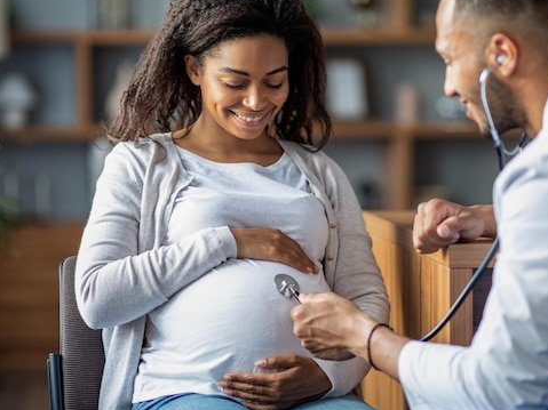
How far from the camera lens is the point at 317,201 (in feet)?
7.05

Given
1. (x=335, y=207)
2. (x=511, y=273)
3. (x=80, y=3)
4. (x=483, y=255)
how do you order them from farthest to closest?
(x=80, y=3), (x=335, y=207), (x=483, y=255), (x=511, y=273)

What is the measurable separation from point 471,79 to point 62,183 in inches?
159

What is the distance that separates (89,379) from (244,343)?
12.1 inches

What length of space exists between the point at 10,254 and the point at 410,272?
3.20 m

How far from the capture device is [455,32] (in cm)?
154

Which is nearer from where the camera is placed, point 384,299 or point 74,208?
point 384,299

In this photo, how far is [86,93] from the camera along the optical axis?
5146 mm

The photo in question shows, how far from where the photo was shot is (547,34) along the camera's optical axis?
4.95 ft

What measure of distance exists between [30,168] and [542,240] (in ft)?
14.1

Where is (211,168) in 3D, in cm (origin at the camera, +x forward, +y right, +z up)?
(216, -12, 7)

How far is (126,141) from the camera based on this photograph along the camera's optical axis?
2169 millimetres

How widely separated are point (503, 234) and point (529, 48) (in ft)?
0.88

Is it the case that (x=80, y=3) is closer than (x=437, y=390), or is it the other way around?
(x=437, y=390)

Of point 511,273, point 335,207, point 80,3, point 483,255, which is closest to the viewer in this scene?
point 511,273

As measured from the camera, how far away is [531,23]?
1.50 meters

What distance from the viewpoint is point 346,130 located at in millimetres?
5237

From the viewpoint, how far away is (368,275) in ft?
6.93

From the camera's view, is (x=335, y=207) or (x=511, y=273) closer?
(x=511, y=273)

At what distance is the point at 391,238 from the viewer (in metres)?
2.30

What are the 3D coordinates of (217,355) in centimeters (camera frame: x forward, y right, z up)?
(195, -9, -25)

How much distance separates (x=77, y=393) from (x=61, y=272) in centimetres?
22

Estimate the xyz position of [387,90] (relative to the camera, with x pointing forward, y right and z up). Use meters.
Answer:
(5.54, 0.54, 0.55)
